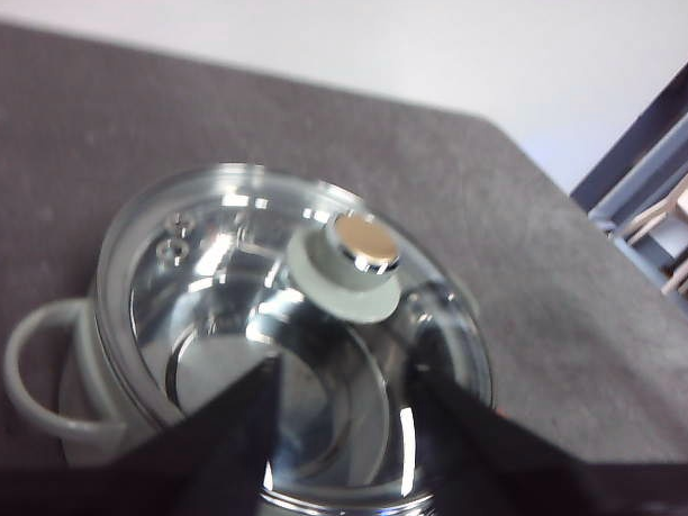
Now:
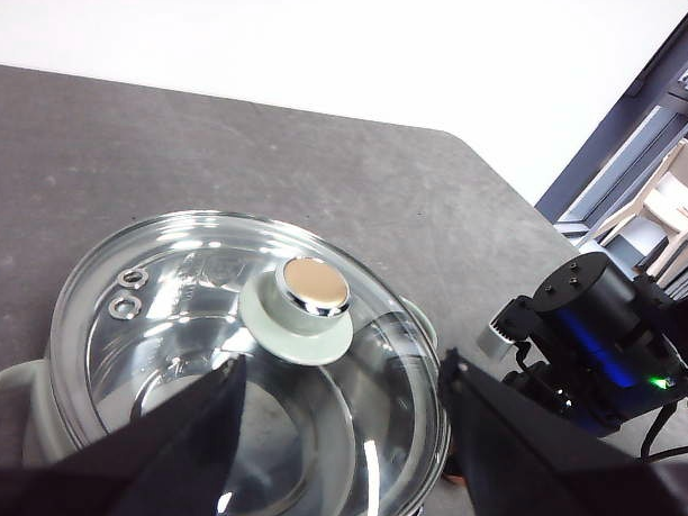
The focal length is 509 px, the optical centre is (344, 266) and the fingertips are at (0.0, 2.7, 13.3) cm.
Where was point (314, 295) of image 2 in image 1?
[366, 250]
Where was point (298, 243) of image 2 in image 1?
[342, 206]
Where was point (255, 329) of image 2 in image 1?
[303, 284]
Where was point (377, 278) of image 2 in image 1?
[420, 245]
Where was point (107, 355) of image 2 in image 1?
[150, 302]
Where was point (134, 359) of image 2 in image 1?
[173, 311]
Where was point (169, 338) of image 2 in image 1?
[207, 296]
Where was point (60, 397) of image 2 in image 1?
[106, 335]
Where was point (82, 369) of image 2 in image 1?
[127, 311]
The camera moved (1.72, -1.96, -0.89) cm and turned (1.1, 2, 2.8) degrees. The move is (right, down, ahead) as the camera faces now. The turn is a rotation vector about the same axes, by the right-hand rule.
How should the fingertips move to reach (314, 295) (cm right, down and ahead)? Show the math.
Match in image 1: (366, 250)
Lens distortion: small
Corrected for the turn = (366, 250) rotated by (-1.1, -2, -2.8) degrees = (348, 259)
Parallax in y = 259 - 295 = -36 px
Pixels from centre = 259 - 266 = -7 px
Depth = (focal length * move down - pixels from centre * move ahead) / parallax = (509 * (-1.96) - (-7) * (-0.89)) / (-36) = (-997.64 - 6.23) / (-36) = -1003.87 / (-36) = 27.9 cm
Right of the camera = (x - centre x) * depth / focal length = (314 - 344) * 27.9 / 509 = -1.6 cm
Down from the camera = (y - centre y) * depth / focal length = (295 - 266) * 27.9 / 509 = 1.6 cm
Offset = (right, down, depth) - fingertips = (-1.6, 1.6, 27.9) - (0.0, 2.7, 13.3) = (-1.6, -1.1, 14.6) cm
Between the fingers? no
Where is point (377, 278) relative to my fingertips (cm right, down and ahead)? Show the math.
Match in image 1: (420, 245)
Lens distortion: small
Corrected for the turn = (420, 245) rotated by (-1.1, -2, -2.8) degrees = (401, 252)
Parallax in y = 252 - 278 = -26 px
Pixels from centre = 252 - 266 = -14 px
Depth = (focal length * move down - pixels from centre * move ahead) / parallax = (509 * (-1.96) - (-14) * (-0.89)) / (-26) = (-997.64 - 12.46) / (-26) = -1010.1 / (-26) = 38.9 cm
Right of the camera = (x - centre x) * depth / focal length = (377 - 344) * 38.9 / 509 = 2.5 cm
Down from the camera = (y - centre y) * depth / focal length = (278 - 266) * 38.9 / 509 = 0.9 cm
Offset = (right, down, depth) - fingertips = (2.5, 0.9, 38.9) - (0.0, 2.7, 13.3) = (2.5, -1.8, 25.6) cm
Between the fingers? no
